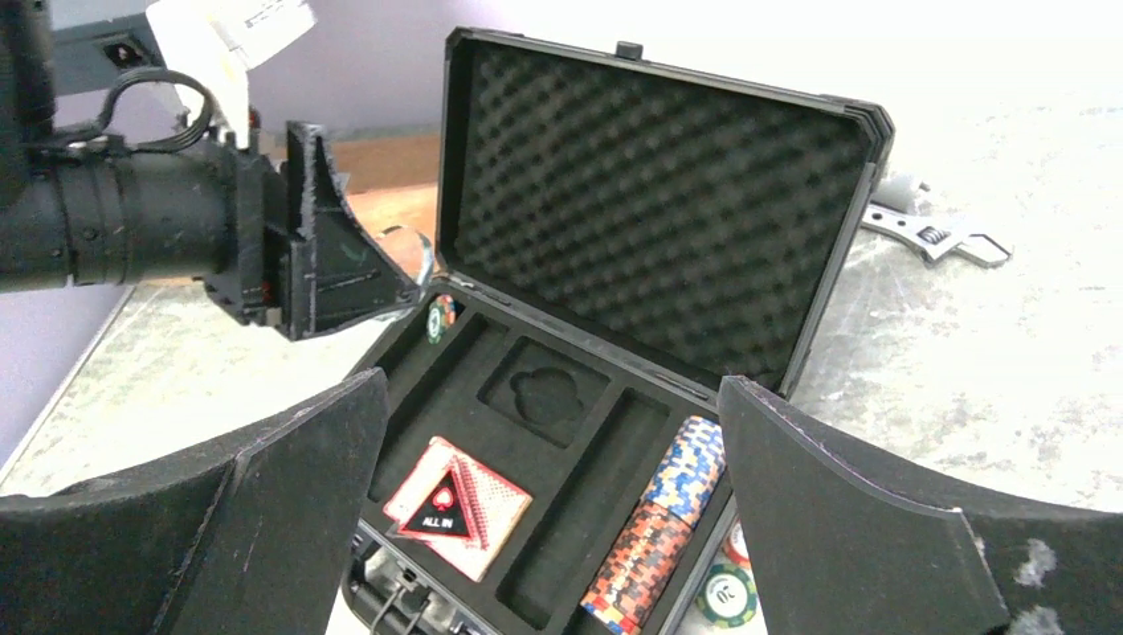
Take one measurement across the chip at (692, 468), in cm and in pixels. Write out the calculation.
Real span ≈ 3.8 cm
Endpoints: (665, 454), (717, 482)
Span in pixels = sqrt((717 - 665)^2 + (482 - 454)^2) = 59 px
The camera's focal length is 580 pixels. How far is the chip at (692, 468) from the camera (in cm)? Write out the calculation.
Distance = focal length * real span / span in pixels = 580 * 3.8 / 59 = 37.4 cm
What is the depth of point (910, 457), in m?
0.416
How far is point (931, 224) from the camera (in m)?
0.502
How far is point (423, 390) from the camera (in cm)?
48.9
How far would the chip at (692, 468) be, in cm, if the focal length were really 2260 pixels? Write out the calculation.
Distance = focal length * real span / span in pixels = 2260 * 3.8 / 59 = 145.6 cm
